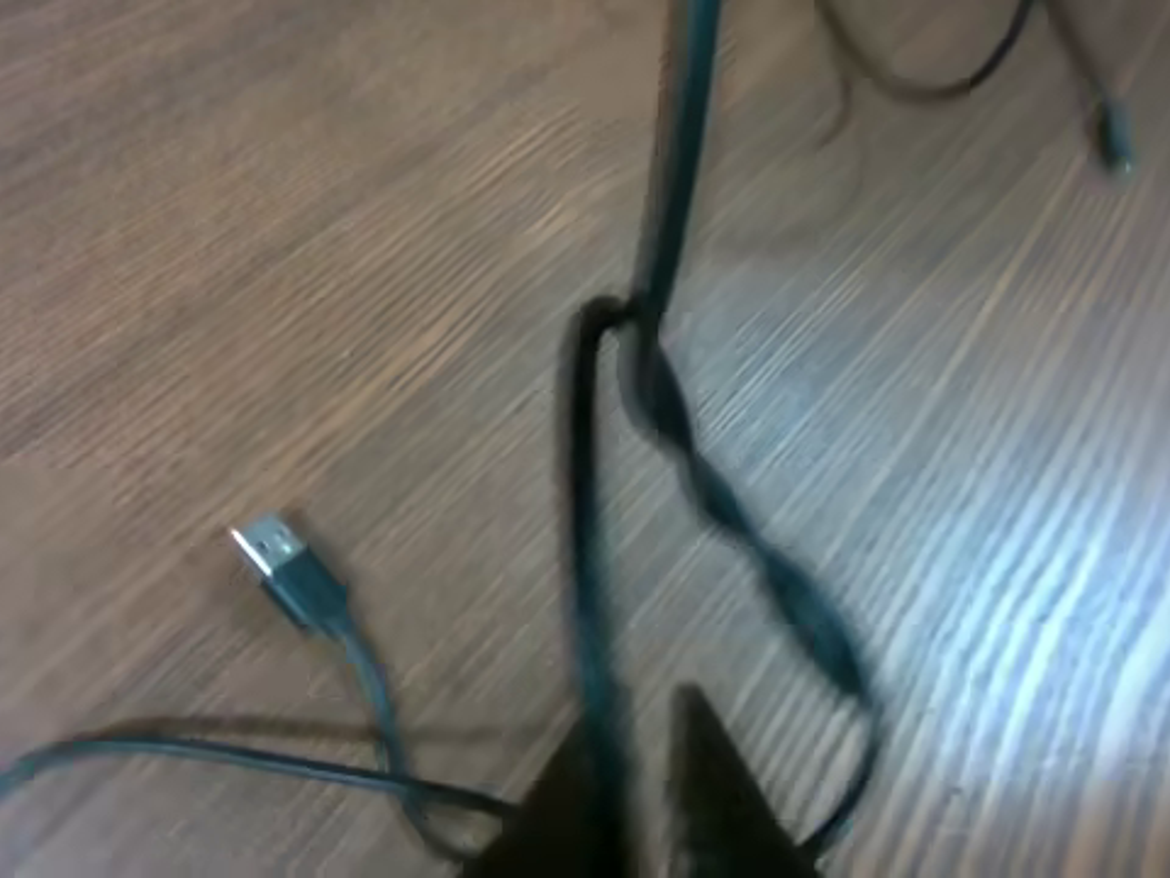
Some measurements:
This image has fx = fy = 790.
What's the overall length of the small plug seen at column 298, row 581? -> 3.4 cm
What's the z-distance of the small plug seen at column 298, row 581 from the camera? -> 18.3 cm
